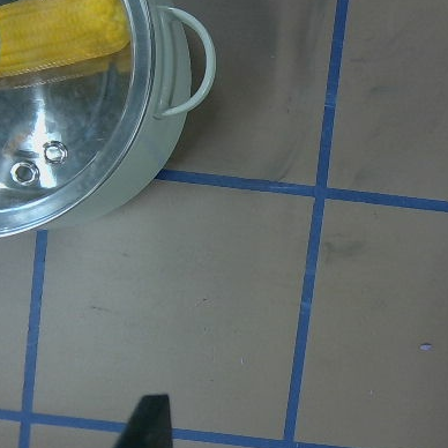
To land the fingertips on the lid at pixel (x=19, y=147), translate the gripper 21.3 centimetres left, 7.9 centimetres up and 24.3 centimetres forward.
